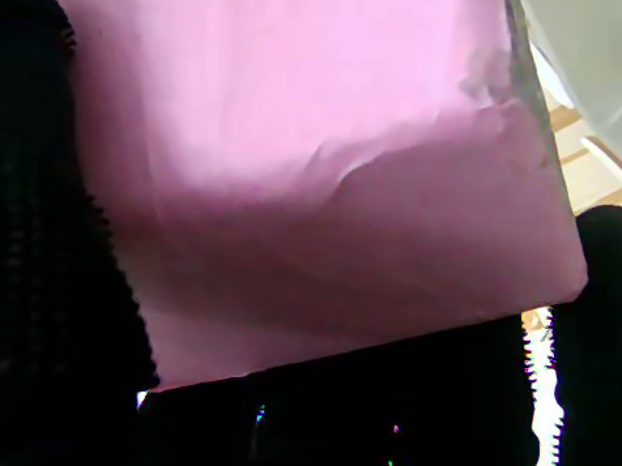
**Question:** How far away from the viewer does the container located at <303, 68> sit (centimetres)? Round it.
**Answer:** That's 9 cm.

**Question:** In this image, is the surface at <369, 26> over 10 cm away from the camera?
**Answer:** No

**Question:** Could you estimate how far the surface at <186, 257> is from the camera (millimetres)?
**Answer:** Looks like 92 mm.

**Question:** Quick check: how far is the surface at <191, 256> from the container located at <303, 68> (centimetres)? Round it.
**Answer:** About 3 cm apart.

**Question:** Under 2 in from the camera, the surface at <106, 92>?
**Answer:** No

